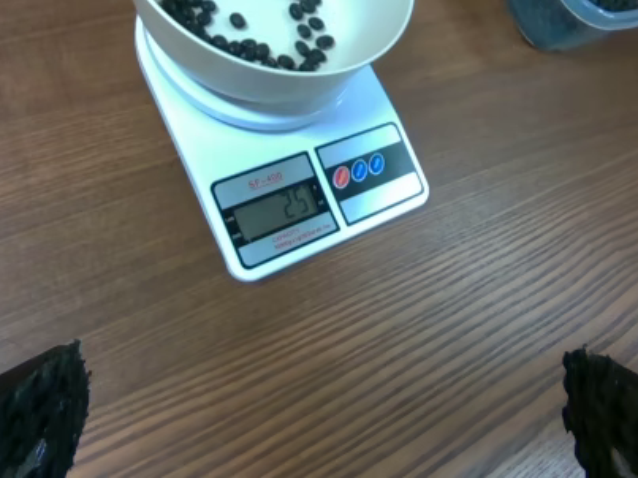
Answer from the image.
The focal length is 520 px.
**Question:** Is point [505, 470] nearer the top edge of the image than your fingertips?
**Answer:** No.

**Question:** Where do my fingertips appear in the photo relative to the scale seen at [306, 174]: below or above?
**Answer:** The fingertips appear below the scale seen at [306, 174] in the photo.

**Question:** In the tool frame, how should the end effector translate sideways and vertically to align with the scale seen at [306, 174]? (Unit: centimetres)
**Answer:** It's 1.9 centimetres left and 6.1 centimetres down in the gripper's frame.

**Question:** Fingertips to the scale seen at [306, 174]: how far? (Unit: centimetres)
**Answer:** Around 23.8 centimetres to the scale seen at [306, 174].

